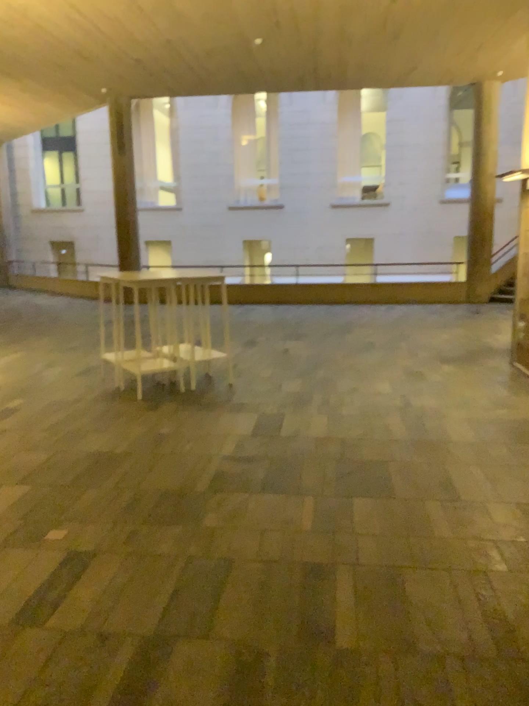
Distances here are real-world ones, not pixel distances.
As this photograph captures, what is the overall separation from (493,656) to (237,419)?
2.91 metres

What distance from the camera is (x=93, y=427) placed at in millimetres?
4727

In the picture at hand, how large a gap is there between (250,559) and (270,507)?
58cm

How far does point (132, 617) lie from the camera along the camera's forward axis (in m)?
2.43

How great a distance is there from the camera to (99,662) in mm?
2180

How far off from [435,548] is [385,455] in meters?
1.25

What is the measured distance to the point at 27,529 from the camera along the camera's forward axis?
3.18 metres

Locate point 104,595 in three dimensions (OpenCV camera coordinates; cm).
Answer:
(-69, 109, 257)

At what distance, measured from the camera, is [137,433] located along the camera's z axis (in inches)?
182

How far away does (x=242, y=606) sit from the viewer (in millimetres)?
2498

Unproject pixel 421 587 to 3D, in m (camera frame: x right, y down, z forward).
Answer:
(0.70, 1.07, 2.61)

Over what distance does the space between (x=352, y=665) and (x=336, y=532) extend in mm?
993

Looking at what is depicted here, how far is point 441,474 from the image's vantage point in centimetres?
382

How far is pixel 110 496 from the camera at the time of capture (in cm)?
357

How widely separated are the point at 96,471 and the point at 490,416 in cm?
313

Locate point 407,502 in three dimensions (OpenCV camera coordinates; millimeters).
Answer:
(844, 915, 3447)

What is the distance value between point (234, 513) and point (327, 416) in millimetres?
1715

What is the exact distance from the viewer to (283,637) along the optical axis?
2303mm
